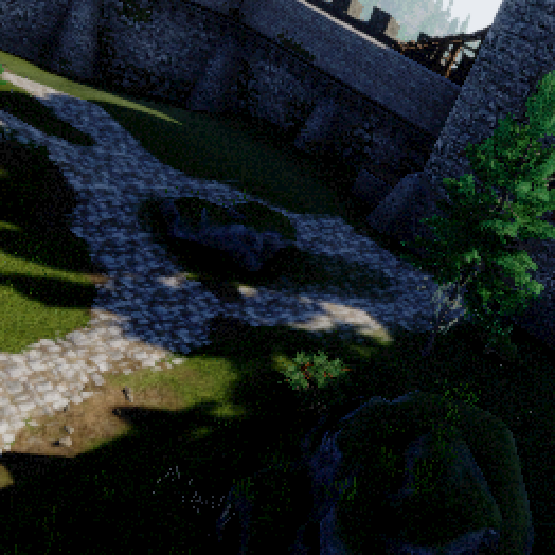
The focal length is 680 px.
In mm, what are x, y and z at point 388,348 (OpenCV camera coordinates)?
(3899, 2401, 23039)

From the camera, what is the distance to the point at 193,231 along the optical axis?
937 inches

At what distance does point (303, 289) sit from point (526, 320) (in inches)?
412

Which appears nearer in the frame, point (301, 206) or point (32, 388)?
point (32, 388)

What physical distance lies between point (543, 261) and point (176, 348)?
53.6 feet

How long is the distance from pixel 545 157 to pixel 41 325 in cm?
1505

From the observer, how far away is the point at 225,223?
78.0ft

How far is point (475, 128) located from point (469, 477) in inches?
732

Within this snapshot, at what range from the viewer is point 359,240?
29.8 m

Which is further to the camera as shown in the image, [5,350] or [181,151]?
[181,151]

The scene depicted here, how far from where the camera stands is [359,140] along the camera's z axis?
36803 mm

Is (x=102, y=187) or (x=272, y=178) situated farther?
(x=272, y=178)

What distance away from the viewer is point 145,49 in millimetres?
41970

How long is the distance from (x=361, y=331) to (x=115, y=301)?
8261 mm

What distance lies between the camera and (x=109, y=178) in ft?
84.1

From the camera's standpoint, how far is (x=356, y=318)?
24003mm

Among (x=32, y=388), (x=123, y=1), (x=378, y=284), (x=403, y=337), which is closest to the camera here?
(x=32, y=388)

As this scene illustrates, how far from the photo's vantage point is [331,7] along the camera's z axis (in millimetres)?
40560

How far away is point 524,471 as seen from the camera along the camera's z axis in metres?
20.1

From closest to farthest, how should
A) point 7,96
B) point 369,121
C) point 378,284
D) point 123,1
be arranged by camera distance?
1. point 378,284
2. point 7,96
3. point 369,121
4. point 123,1

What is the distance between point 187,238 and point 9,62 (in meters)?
21.0

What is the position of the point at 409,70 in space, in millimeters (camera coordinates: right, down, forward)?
(6756, -10430, 33451)

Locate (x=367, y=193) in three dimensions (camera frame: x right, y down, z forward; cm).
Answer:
(470, -432, 3419)
